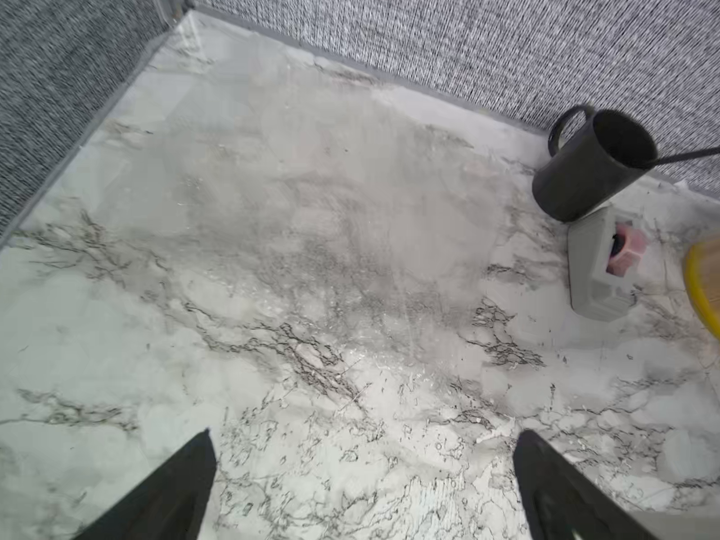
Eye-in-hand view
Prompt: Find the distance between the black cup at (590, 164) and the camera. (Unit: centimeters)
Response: 32.9

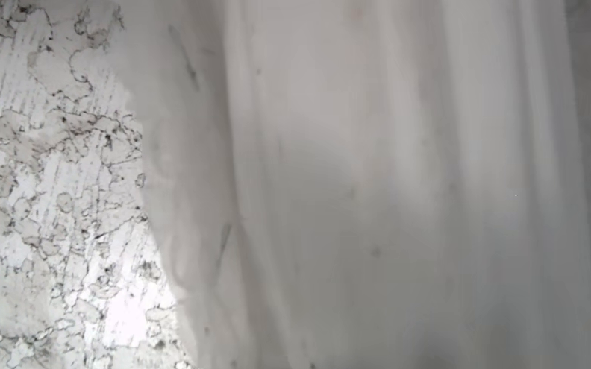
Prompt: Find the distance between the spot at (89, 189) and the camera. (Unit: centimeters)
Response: 17.7

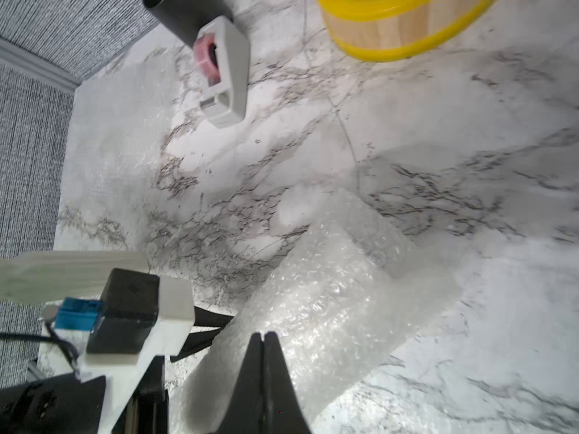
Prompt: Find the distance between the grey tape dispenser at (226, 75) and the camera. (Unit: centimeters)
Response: 29.5

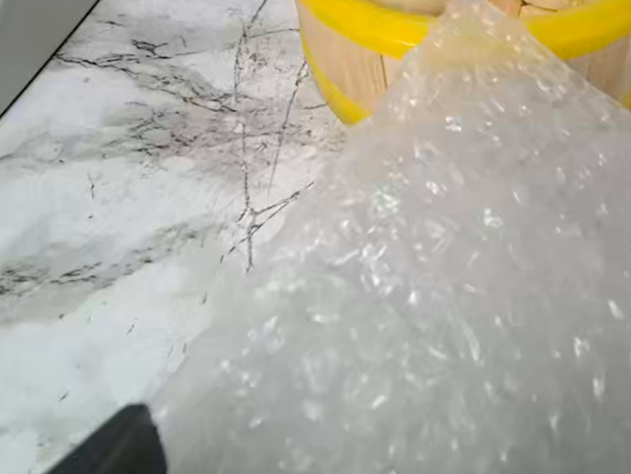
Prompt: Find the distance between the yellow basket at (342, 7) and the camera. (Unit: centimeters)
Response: 19.8

